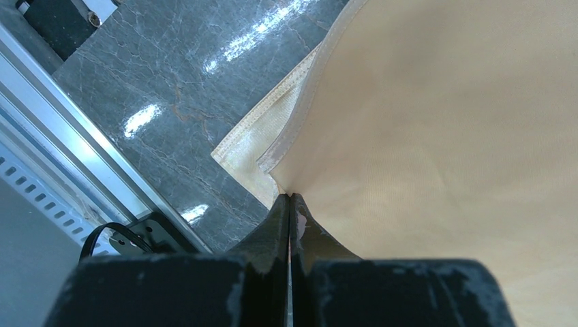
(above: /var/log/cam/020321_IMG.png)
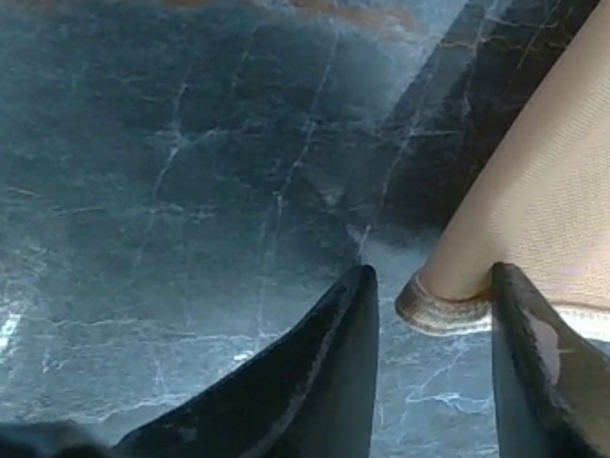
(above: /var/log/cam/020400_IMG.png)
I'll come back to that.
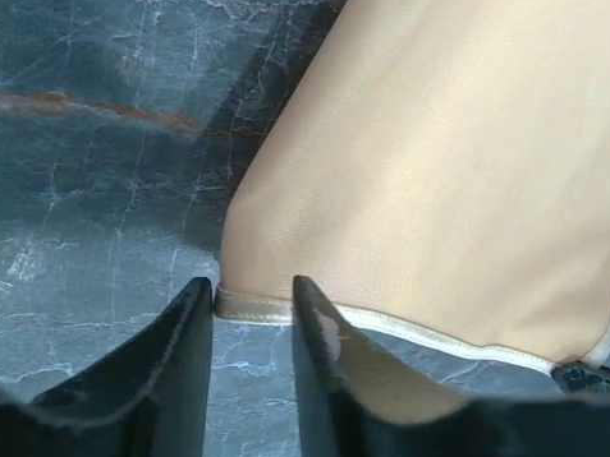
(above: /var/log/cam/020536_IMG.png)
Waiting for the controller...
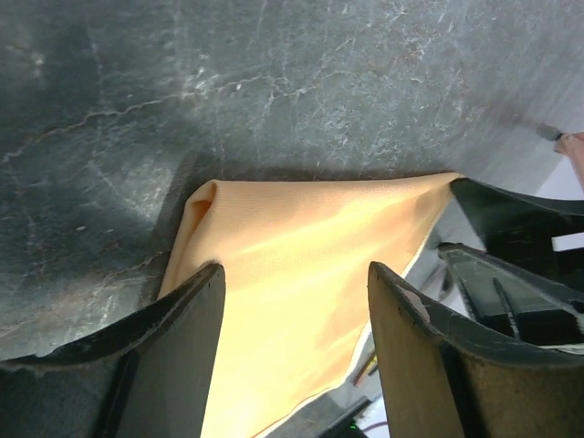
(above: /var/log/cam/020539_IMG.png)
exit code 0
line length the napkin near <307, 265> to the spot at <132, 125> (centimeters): 12
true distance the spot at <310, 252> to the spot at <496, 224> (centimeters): 19
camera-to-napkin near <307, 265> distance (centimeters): 20
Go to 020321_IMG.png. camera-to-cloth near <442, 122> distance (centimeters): 18
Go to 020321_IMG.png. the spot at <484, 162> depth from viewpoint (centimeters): 19
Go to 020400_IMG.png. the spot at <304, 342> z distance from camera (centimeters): 11
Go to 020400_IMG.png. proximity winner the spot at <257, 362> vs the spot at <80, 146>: spot at <257, 362>
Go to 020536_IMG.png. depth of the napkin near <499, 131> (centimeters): 21
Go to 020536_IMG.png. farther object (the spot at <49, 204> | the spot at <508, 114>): spot at <508, 114>
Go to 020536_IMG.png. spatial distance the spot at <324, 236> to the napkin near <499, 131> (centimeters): 8
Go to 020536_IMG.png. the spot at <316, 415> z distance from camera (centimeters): 9
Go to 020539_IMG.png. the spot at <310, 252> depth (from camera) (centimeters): 19
